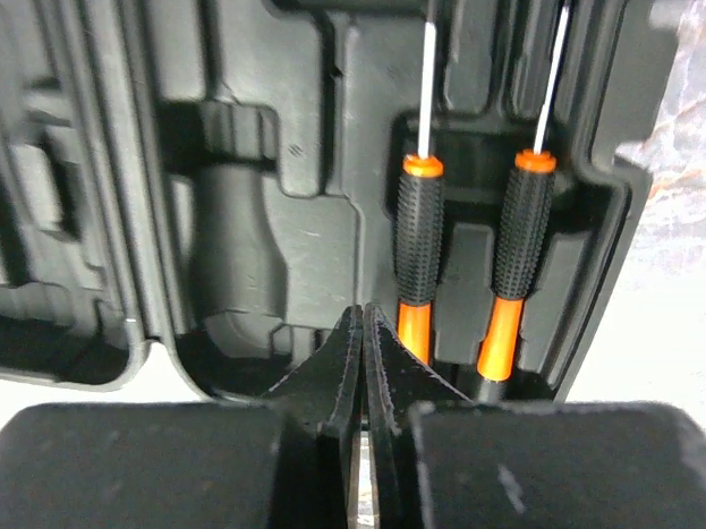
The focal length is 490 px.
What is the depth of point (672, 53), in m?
0.112
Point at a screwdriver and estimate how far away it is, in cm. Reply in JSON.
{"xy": [528, 192], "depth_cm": 13.8}
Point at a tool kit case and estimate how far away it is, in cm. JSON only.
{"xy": [155, 133], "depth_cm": 14.5}
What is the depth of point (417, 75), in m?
0.130
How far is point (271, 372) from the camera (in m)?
0.197
